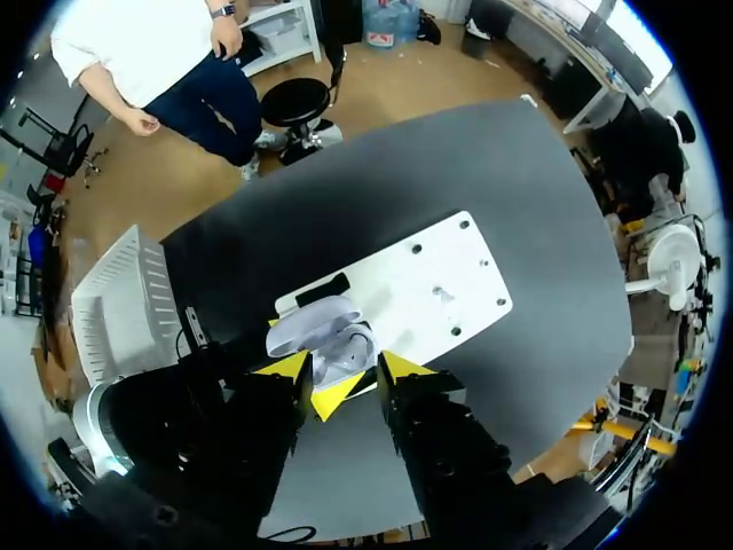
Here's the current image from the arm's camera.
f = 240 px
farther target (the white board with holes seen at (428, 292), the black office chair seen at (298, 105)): The black office chair
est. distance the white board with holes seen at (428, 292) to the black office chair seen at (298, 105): 95.8 cm
